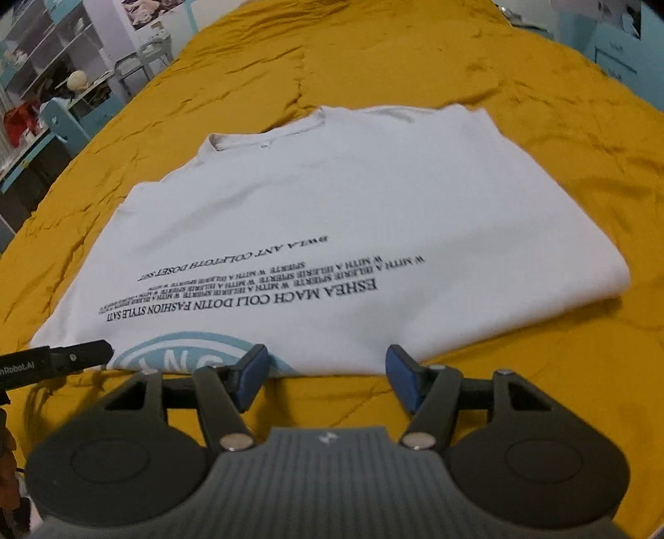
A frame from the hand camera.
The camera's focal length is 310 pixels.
Query: Where in the image can you see a quilt? Return JSON.
Result: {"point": [560, 373]}
